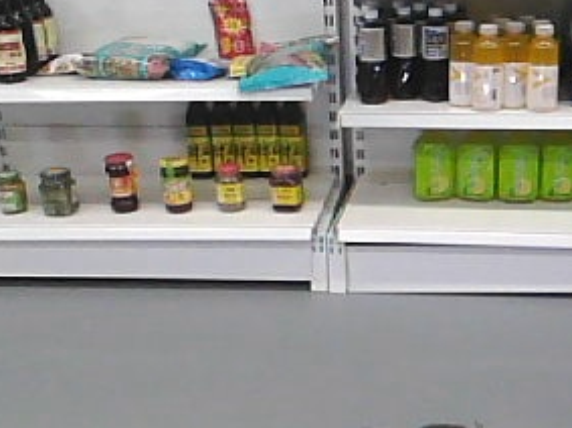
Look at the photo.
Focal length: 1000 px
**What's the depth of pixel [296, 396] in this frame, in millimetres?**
Approximately 1904 mm

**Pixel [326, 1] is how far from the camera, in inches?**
Approximately 90.0 in

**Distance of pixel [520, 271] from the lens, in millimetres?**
Approximately 2140 mm

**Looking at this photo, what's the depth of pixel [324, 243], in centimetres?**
Approximately 218.7 cm

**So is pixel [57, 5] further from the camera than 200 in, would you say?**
Nope

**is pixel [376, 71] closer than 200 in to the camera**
Yep

